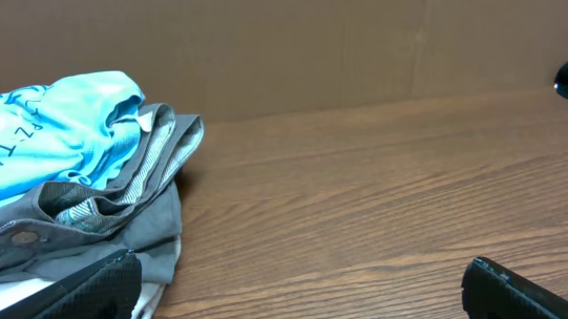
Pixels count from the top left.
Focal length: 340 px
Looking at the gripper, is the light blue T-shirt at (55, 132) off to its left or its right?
Left
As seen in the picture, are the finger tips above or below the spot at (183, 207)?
Below
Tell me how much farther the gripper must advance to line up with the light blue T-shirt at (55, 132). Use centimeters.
22.6 cm
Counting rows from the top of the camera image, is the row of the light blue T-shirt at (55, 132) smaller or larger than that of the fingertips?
Smaller
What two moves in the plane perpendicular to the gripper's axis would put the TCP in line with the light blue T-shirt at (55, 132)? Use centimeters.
Left 23.8 cm, then down 5.6 cm
